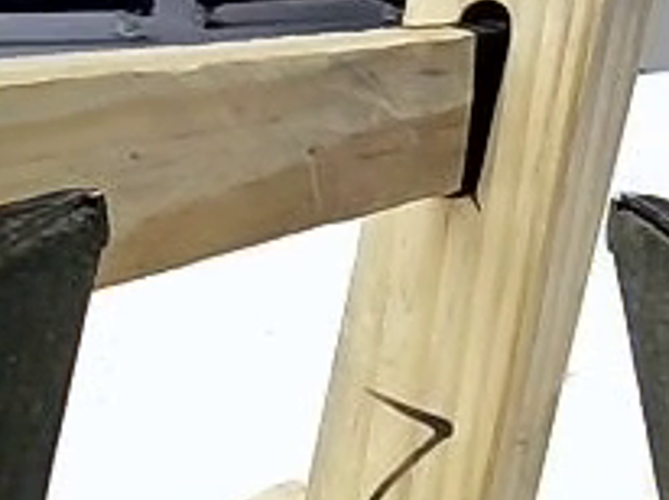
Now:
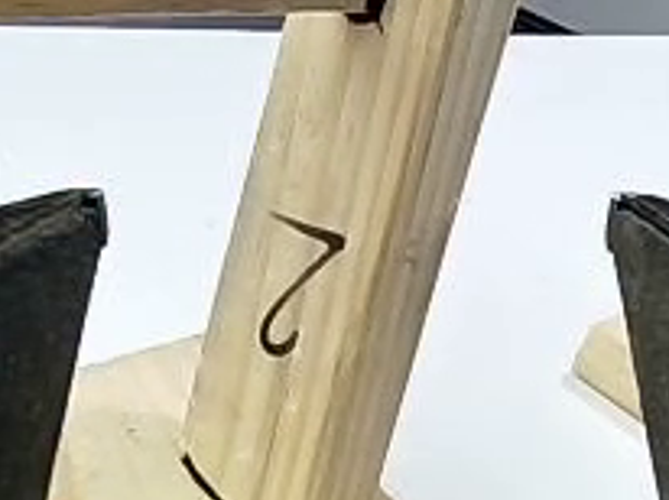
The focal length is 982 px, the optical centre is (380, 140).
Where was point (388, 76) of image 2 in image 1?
[488, 255]
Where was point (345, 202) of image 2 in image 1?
[450, 385]
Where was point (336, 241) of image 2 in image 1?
[442, 427]
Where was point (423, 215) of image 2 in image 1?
[533, 397]
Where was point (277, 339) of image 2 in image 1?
out of view
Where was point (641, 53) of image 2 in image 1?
[668, 93]
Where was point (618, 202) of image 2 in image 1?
on the gripper
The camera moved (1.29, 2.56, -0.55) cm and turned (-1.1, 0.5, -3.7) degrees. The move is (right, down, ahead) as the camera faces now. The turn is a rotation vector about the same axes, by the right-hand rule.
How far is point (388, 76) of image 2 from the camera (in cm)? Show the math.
Same point in image 1: (488, 255)
Lens distortion: small
With the camera's turn undone = (488, 255) rotated by (1.1, -0.5, 3.7) degrees = (472, 242)
Parallax in y = 242 - 76 = 166 px
Pixels from centre = 242 - 140 = 102 px
Depth = (focal length * move down - pixels from centre * move ahead) / parallax = (982 * 2.56 - 102 * (-0.55)) / 166 = (2513.92 - (-56.1)) / 166 = 2570.02 / 166 = 15.5 cm
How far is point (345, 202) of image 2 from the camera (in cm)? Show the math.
Same point in image 1: (450, 385)
Lens distortion: small
With the camera's turn undone = (450, 385) rotated by (1.1, -0.5, 3.7) degrees = (426, 369)
Parallax in y = 369 - 202 = 167 px
Pixels from centre = 369 - 140 = 229 px
Depth = (focal length * move down - pixels from centre * move ahead) / parallax = (982 * 2.56 - 229 * (-0.55)) / 167 = (2513.92 - (-125.95)) / 167 = 2639.87 / 167 = 15.8 cm
